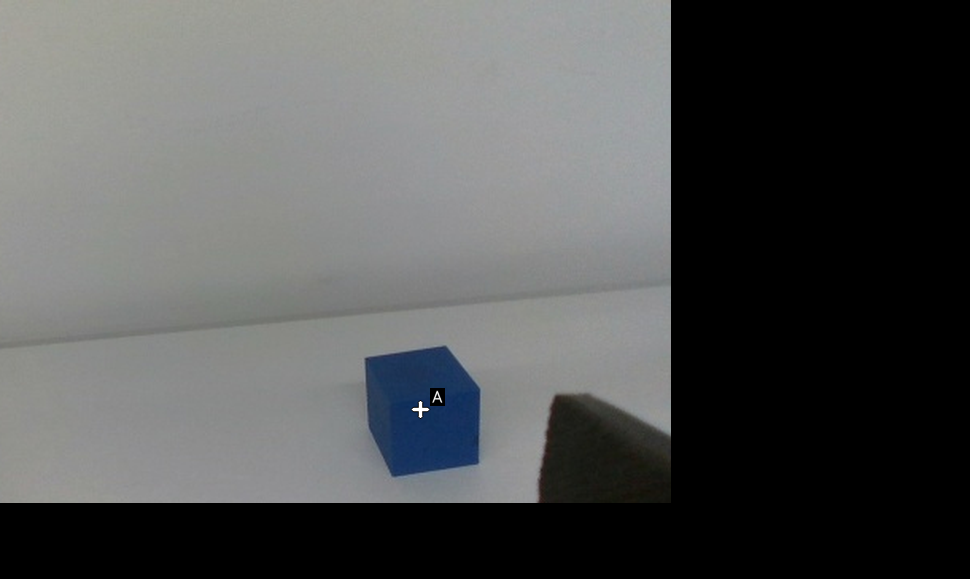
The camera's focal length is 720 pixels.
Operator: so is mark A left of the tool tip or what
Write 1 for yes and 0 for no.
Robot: 0
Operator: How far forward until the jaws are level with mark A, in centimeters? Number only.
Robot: 23.6
